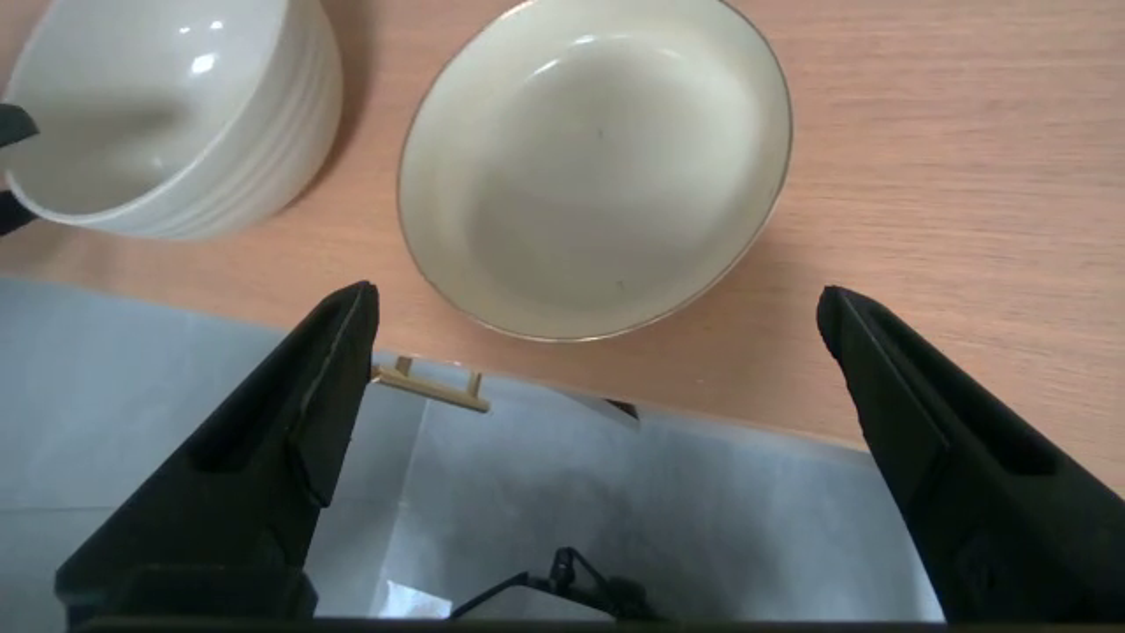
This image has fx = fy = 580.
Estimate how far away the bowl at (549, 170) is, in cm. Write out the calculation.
True span ~ 15.2 cm
Opposite edges: (401, 170), (786, 170)
Apparent span = 786 - 401 = 385 px
Depth = focal length * true span / apparent span = 580 * 15.2 / 385 = 22.9 cm
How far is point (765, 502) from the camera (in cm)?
87.6
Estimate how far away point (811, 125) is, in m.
0.229
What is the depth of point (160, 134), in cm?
29.4
